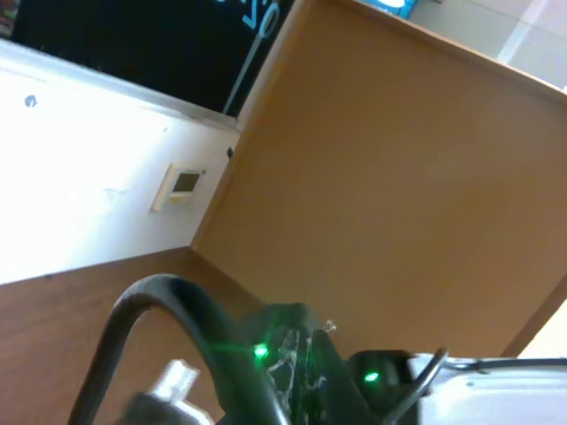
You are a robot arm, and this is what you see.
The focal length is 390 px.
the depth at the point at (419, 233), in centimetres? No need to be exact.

88

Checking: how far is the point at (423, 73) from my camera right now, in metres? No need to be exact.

0.85

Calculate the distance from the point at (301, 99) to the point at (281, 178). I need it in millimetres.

212

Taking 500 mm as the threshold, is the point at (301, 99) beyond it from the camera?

Yes

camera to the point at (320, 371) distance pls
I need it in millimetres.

71

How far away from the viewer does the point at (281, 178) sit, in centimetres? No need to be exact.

103

